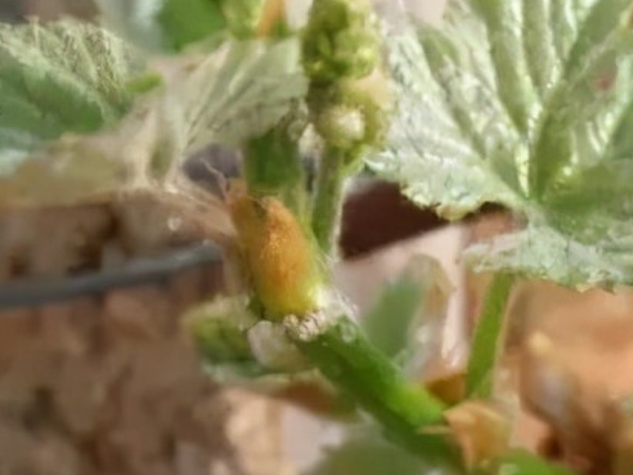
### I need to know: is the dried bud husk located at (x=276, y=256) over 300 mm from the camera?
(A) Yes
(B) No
B

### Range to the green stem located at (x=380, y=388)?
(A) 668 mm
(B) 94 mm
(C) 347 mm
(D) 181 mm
D

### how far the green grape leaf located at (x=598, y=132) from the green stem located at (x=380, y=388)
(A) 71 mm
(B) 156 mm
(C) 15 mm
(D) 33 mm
D

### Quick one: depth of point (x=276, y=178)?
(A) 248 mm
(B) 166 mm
B

